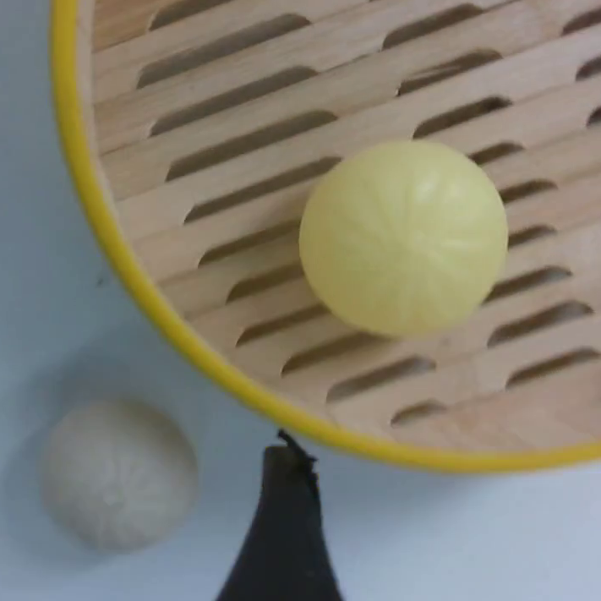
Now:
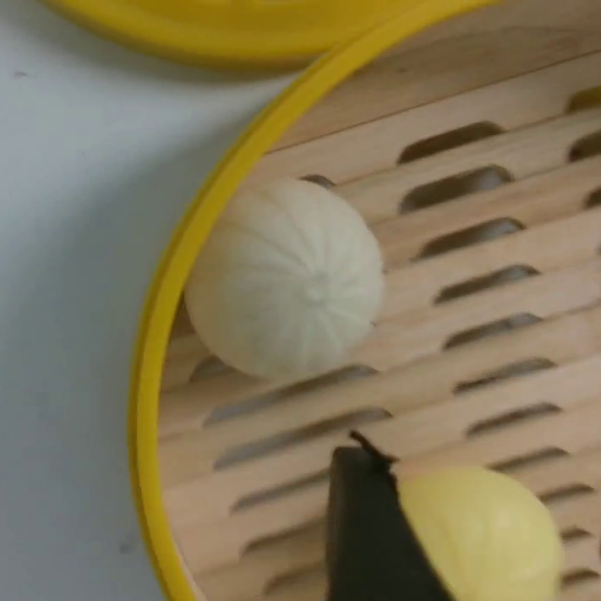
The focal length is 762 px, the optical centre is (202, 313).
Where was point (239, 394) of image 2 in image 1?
[183, 100]
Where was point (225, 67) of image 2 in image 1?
out of view
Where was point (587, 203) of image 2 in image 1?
out of view
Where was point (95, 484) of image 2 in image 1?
[63, 222]
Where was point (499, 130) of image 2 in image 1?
out of view
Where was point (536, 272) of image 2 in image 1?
out of view
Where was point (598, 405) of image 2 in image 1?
[549, 97]
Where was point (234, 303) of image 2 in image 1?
out of view
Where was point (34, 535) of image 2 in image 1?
[10, 272]
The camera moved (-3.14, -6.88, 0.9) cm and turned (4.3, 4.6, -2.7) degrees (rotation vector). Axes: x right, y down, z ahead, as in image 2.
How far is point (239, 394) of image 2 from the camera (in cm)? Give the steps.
Same point in image 1: (183, 100)
Lens distortion: small
Corrected for the turn = (183, 100) rotated by (-4.3, -4.6, 2.7) degrees = (131, 158)
Parallax in y = 158 − 394 = -236 px
Pixels from centre = 158 − 313 = -155 px
Depth = (focal length × move down − pixels from centre × move ahead) / parallax = (762 × (-6.88) − (-155) × 0.9) / (-236) = (-5242.56 − (-139.5)) / (-236) = -5103.06 / (-236) = 21.6 cm
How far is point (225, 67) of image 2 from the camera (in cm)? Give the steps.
Same point in image 1: out of view, so can't triangulate
Depth ≈ 22.9 cm
